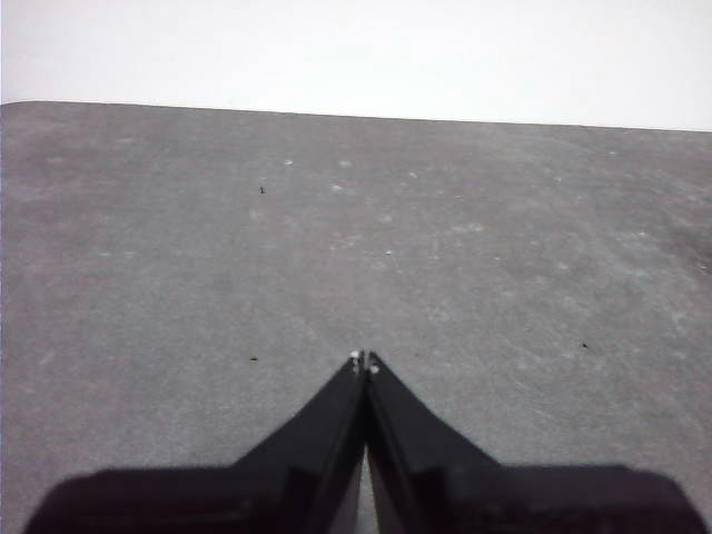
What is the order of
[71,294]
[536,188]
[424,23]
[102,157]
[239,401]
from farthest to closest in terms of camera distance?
[424,23], [536,188], [102,157], [71,294], [239,401]

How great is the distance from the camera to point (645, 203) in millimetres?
587

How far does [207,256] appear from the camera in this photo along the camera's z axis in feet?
1.327

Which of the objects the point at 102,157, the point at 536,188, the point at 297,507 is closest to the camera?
the point at 297,507

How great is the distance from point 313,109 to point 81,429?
0.602 metres

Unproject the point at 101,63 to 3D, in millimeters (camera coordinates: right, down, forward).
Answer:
(-356, -277, 690)

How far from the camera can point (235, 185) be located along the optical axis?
0.525 meters

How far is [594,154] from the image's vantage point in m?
0.728

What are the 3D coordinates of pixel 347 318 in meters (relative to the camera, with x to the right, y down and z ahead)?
(-0.011, 0.036, 0.353)

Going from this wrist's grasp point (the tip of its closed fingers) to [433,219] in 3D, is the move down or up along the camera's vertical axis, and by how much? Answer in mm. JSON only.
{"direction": "up", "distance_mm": 75}

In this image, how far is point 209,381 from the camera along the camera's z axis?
0.961 ft

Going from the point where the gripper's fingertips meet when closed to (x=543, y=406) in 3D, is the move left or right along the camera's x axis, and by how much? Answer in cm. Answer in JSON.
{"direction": "right", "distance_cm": 10.6}

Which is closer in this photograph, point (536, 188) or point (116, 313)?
point (116, 313)

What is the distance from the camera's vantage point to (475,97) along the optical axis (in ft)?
2.600

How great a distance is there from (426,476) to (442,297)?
0.322 metres

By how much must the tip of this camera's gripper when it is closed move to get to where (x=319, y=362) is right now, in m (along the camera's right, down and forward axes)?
(-0.027, 0.032, 0.181)

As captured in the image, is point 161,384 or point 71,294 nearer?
point 161,384

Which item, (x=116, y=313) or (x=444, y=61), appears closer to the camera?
(x=116, y=313)

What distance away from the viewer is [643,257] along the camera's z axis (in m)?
0.471

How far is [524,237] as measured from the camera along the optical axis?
484 millimetres

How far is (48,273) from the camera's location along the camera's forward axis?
0.367 m

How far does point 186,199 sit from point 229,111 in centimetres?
30.3

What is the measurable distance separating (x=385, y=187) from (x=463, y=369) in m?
0.288

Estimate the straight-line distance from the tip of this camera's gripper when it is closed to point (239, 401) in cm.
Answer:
17.2

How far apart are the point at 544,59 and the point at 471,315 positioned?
57.4 cm

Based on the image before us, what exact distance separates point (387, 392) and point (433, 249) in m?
0.348

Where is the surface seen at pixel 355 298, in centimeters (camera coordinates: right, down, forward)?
(-0.6, 2.3, 37.3)
